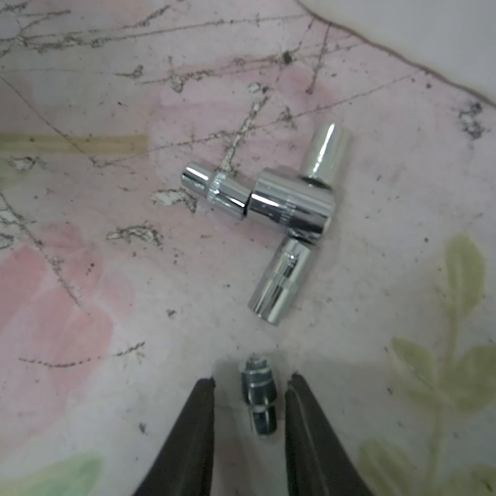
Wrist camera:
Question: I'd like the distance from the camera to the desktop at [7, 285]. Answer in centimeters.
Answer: around 11.5 cm

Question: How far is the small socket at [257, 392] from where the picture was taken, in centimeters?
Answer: around 9.3 cm

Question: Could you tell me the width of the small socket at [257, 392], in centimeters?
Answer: around 1.1 cm

